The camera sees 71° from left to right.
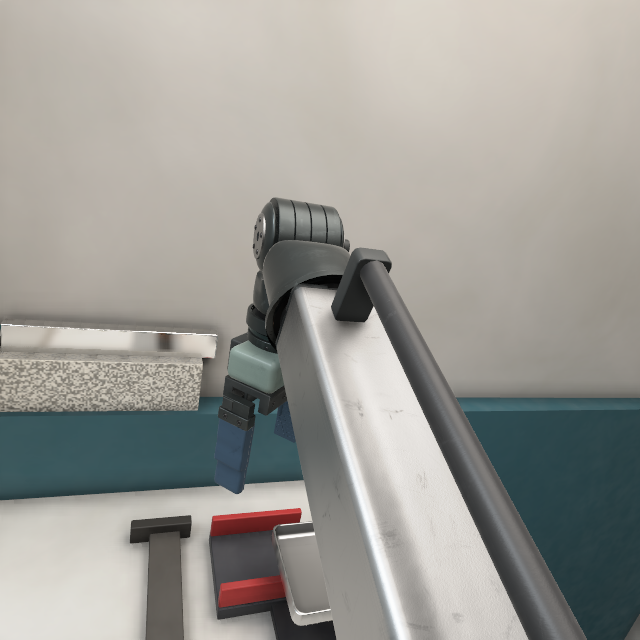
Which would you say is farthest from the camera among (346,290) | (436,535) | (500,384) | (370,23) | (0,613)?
(500,384)

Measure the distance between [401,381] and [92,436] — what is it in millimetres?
561

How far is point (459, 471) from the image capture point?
0.525ft

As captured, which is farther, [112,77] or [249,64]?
[249,64]

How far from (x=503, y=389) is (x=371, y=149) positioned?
1.891ft

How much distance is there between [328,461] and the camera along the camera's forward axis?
21.5 centimetres

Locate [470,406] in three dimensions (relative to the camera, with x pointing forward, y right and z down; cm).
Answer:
(88.1, 29.7, 17.0)

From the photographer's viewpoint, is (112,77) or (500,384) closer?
(112,77)

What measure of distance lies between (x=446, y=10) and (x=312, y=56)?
0.671 feet

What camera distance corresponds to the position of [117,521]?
0.642 m

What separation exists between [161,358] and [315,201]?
325 mm

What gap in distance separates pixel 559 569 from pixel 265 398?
1218mm

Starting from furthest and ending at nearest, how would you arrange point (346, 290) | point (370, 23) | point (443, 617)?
1. point (370, 23)
2. point (346, 290)
3. point (443, 617)

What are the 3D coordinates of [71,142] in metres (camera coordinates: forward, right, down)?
(0.546, -0.303, -0.217)

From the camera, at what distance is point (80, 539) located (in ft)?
1.982

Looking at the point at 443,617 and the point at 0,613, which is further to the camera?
the point at 0,613

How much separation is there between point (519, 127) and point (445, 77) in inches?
6.30

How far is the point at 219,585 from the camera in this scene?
560 millimetres

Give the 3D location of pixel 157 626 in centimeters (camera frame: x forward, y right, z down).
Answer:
(50.3, -18.3, 34.5)

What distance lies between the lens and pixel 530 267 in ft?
2.752

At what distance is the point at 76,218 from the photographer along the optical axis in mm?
579

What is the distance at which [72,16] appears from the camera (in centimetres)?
50.2

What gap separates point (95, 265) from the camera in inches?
23.90
